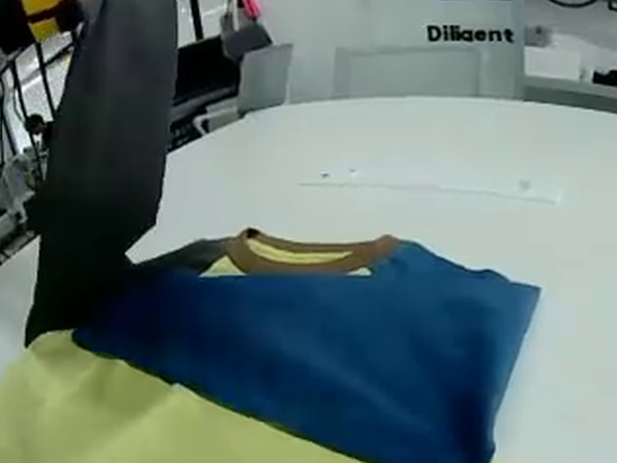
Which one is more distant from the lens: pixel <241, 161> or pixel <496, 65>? pixel <496, 65>
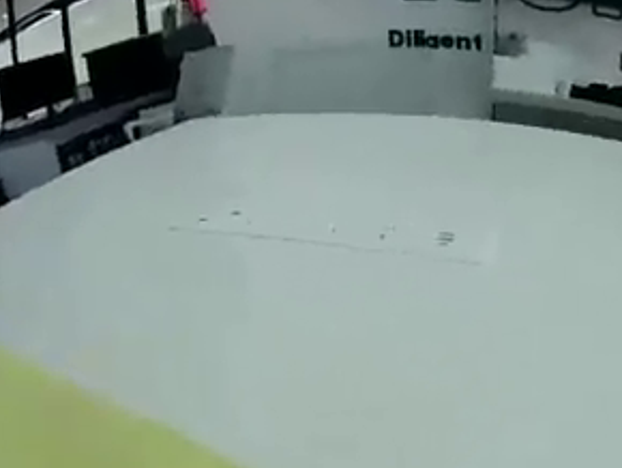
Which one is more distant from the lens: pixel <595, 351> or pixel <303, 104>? pixel <303, 104>
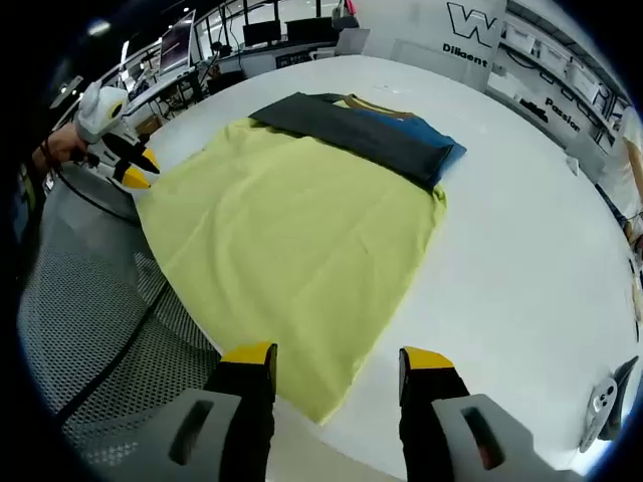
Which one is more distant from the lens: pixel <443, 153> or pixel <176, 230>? pixel <443, 153>
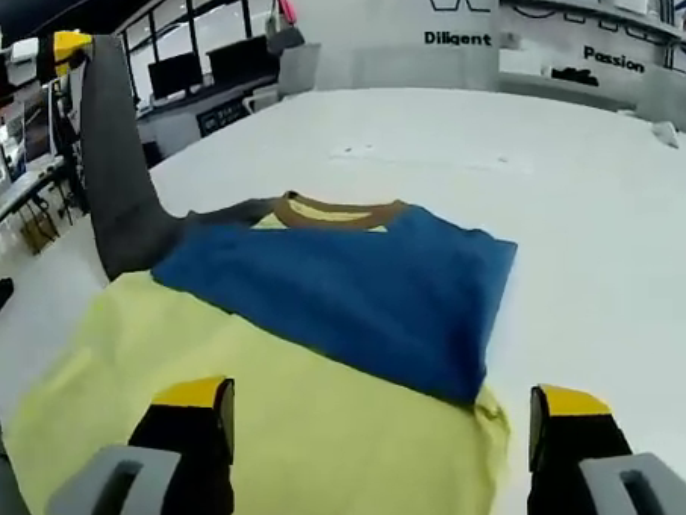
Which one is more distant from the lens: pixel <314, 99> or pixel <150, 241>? pixel <314, 99>
